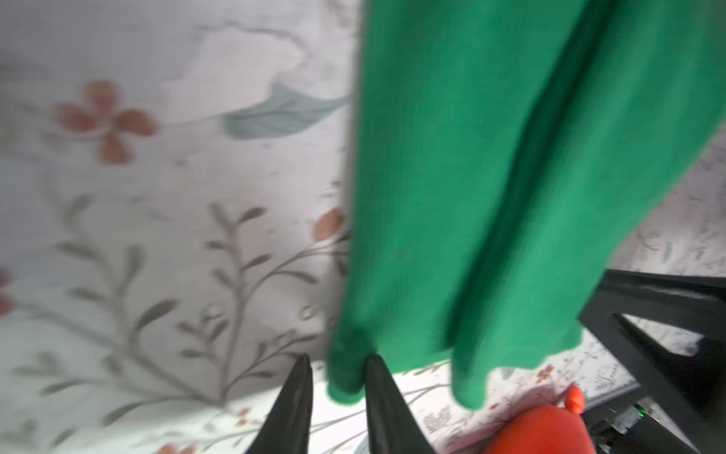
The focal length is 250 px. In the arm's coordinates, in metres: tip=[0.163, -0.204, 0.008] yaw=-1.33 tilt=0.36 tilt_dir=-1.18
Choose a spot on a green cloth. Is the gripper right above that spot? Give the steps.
Green cloth: pixel (540, 112)
Where the gripper would land: (339, 371)
Error right in the image ≈ 0.059 m
Error up in the image ≈ 0.083 m
Image right, in the arm's axes = (cos(yaw), sin(yaw)) = (cos(-1.33), sin(-1.33)) = (0.238, -0.971)
Image up, in the arm's axes = (-sin(yaw), cos(yaw)) = (0.971, 0.238)
Move = error right × image right + error up × image up = 0.059 × (0.238, -0.971) + 0.083 × (0.971, 0.238) = (0.095, -0.038) m
Goal = tip + move = (0.163, -0.204) + (0.095, -0.038) = (0.258, -0.242) m
Length of the move = √(0.095² + (-0.038)²) = 0.102 m
Lined up (within 0.02 m)? 0.102 ≥ 0.02, so no
